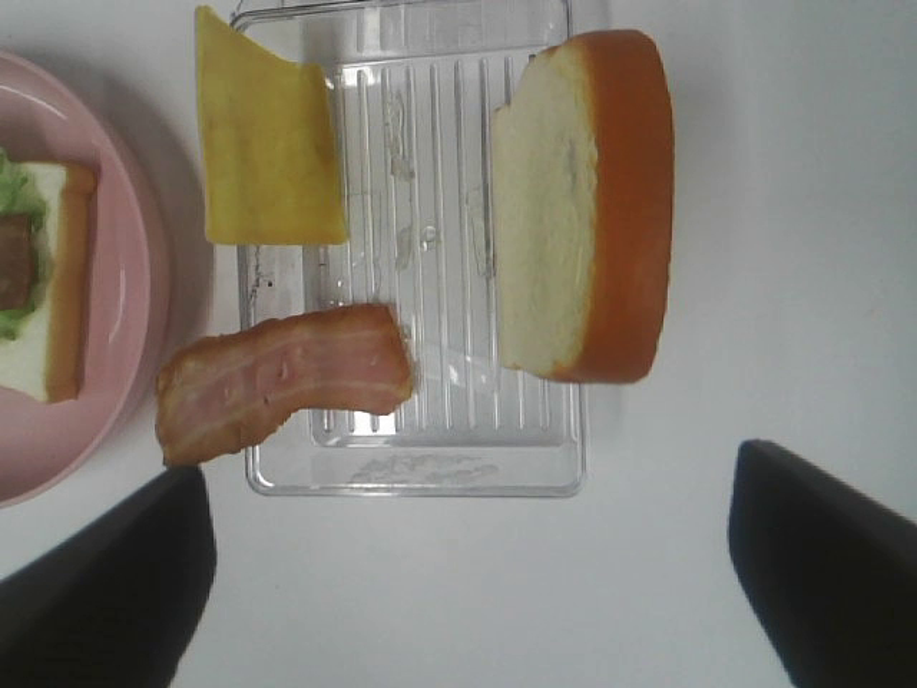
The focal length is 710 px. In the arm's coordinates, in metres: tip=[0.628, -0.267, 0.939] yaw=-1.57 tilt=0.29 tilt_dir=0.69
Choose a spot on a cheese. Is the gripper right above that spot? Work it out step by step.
Cheese: at (272, 185)
Where the gripper would land: (519, 359)
Offset right in the image ≈ -0.104 m
Offset up in the image ≈ 0.059 m
Image right, in the arm's axes = (cos(yaw), sin(yaw)) = (cos(-1.57), sin(-1.57)) = (0.001, -1.000)
Image up, in the arm's axes = (-sin(yaw), cos(yaw)) = (1.000, 0.001)
Move = offset right × image right + offset up × image up = -0.104 × (0.001, -1.000) + 0.059 × (1.000, 0.001) = (0.059, 0.104) m
Target = tip + move = (0.628, -0.267) + (0.059, 0.104) = (0.687, -0.163) m
Distance to move = √(0.059² + 0.104²) = 0.120 m
Lined up (within 0.02 m)? 0.120 ≥ 0.02, so no
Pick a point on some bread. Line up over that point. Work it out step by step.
Bread: at (583, 142)
Where the gripper would land: (519, 359)
Offset right in the image ≈ 0.019 m
Offset up in the image ≈ 0.067 m
Image right, in the arm's axes = (cos(yaw), sin(yaw)) = (cos(-1.57), sin(-1.57)) = (0.001, -1.000)
Image up, in the arm's axes = (-sin(yaw), cos(yaw)) = (1.000, 0.001)
Move = offset right × image right + offset up × image up = 0.019 × (0.001, -1.000) + 0.067 × (1.000, 0.001) = (0.067, -0.019) m
Target = tip + move = (0.628, -0.267) + (0.067, -0.019) = (0.695, -0.286) m
Distance to move = √(0.067² + (-0.019)²) = 0.070 m
Lined up before the move (within 0.02 m)? 0.070 ≥ 0.02, so no
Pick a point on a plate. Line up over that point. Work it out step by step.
Plate: at (46, 122)
Where the gripper would land: (519, 359)
Offset right in the image ≈ -0.228 m
Offset up in the image ≈ 0.089 m
Image right, in the arm's axes = (cos(yaw), sin(yaw)) = (cos(-1.57), sin(-1.57)) = (0.001, -1.000)
Image up, in the arm's axes = (-sin(yaw), cos(yaw)) = (1.000, 0.001)
Move = offset right × image right + offset up × image up = -0.228 × (0.001, -1.000) + 0.089 × (1.000, 0.001) = (0.089, 0.228) m
Target = tip + move = (0.628, -0.267) + (0.089, 0.228) = (0.717, -0.039) m
Distance to move = √(0.089² + 0.228²) = 0.245 m
Lined up before the move (within 0.02 m)? 0.245 ≥ 0.02, so no
